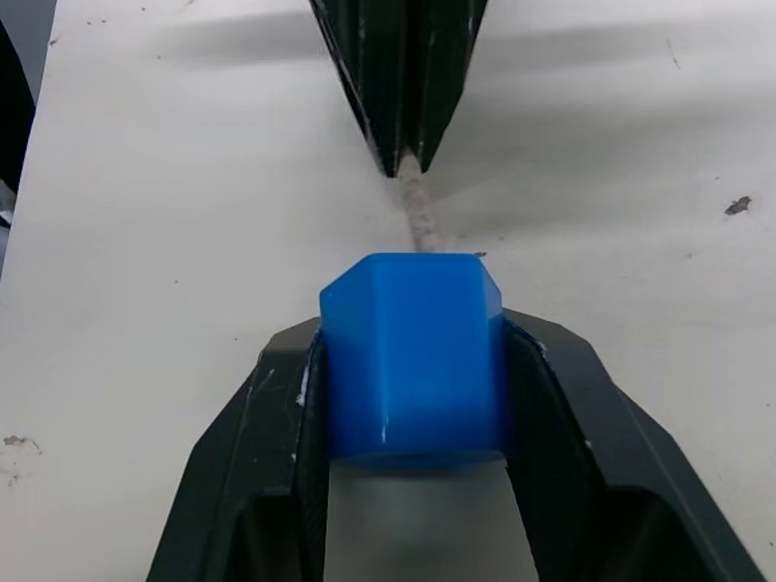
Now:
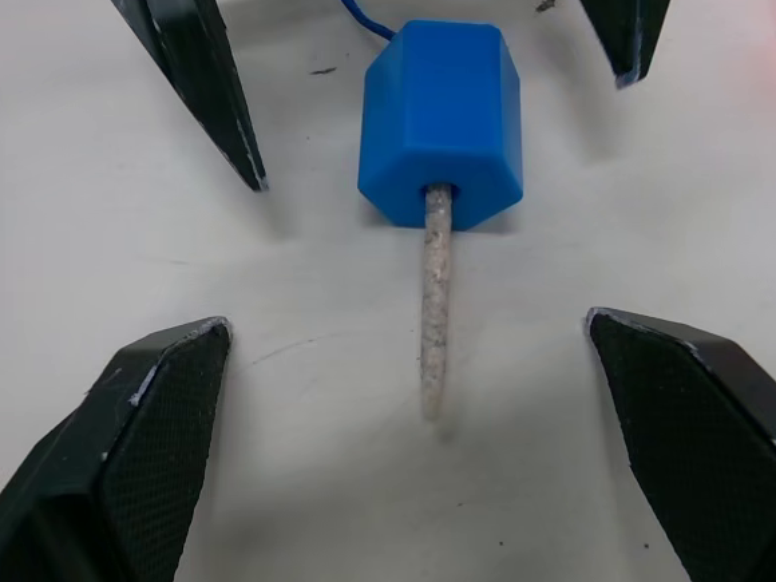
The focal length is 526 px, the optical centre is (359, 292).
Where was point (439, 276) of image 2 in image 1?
moved
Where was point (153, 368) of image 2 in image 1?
on the gripper
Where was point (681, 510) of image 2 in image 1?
on the gripper
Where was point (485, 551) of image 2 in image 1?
out of view
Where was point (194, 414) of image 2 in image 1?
on the gripper
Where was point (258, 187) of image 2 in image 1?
moved
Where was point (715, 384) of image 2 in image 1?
on the gripper
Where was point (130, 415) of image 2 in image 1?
on the gripper
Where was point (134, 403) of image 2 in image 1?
on the gripper
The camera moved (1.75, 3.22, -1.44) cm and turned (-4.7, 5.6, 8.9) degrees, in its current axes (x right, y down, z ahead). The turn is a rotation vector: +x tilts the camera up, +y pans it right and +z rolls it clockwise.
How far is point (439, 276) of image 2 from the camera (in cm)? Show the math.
In image 1: it moved, so can't triangulate
Estimated depth ~ 9.8 cm
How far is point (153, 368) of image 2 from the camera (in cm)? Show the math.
In image 1: it moves with the camera, so can't triangulate
Estimated depth ~ 7.1 cm
